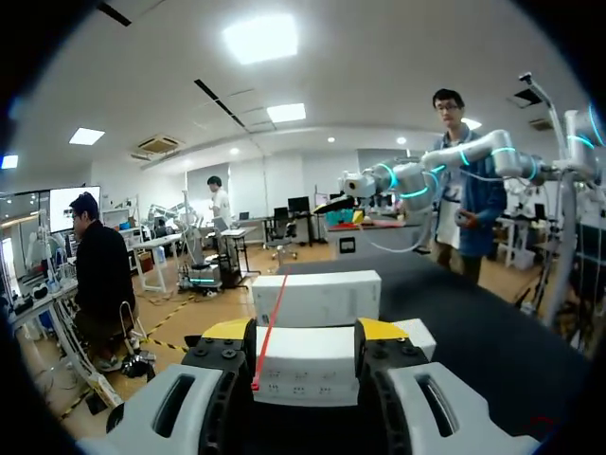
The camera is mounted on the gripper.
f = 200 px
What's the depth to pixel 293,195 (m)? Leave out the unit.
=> 5.40
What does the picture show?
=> A wide-angle view of a lab workspace with a gripper at white boxes on a dark table, a white robot arm with glowing blue rings, and people in the room.
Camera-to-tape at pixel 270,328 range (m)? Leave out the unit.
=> 0.25
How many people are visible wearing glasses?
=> One person.
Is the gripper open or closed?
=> The gripper is open, with its jaws apart around a white box.
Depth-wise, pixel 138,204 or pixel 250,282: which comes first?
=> pixel 250,282
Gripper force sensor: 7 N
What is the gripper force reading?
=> The gripper force reading is 7 N.
